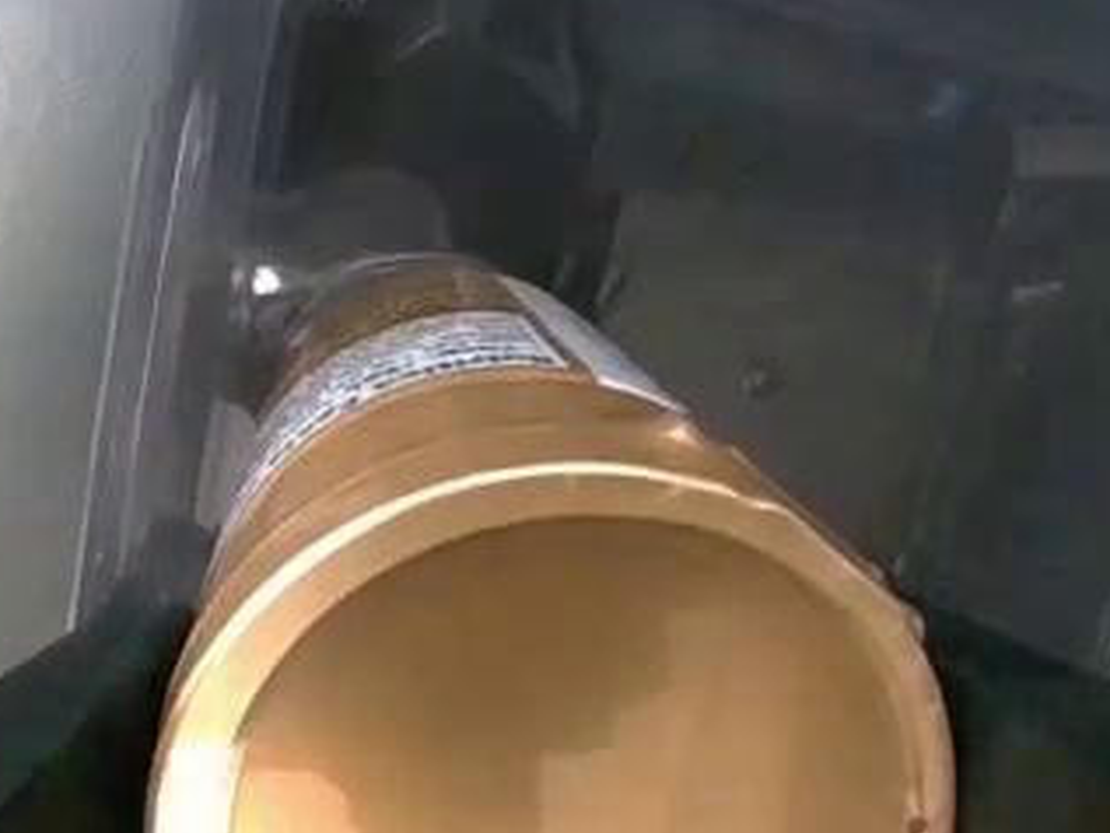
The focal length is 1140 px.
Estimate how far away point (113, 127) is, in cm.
17.9
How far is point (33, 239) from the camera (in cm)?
18.2
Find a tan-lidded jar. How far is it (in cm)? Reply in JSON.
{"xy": [555, 789], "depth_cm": 8.3}
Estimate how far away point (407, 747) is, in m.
0.081
